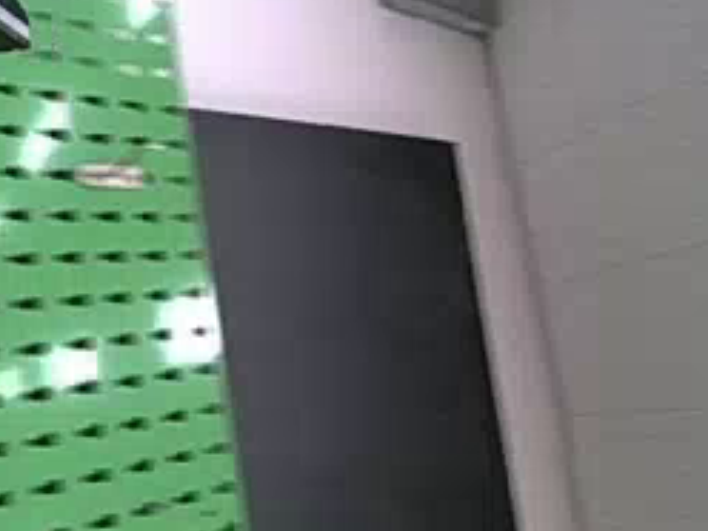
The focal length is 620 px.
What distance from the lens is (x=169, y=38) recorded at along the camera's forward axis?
2.778ft

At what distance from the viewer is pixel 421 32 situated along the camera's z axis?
1367mm

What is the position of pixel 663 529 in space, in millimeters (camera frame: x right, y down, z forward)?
(619, 529, 1216)

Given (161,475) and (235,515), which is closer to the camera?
(161,475)

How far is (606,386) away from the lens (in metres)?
1.302

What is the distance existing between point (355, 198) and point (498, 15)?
2.289 feet

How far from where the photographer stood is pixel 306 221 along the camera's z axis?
3.261ft

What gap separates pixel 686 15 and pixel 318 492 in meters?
1.072

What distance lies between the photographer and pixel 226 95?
39.45 inches

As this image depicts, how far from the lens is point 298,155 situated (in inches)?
39.72

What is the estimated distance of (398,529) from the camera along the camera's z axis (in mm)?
985

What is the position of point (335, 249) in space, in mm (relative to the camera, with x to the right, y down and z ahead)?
(-31, -25, 1019)

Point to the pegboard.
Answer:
(29,295)

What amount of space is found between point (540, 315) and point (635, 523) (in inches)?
18.68

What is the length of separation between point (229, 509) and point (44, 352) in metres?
0.291

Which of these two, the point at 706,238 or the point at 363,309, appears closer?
the point at 363,309

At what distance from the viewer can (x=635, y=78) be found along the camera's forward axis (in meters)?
1.243

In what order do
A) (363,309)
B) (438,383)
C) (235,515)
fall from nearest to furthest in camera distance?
(235,515) → (363,309) → (438,383)
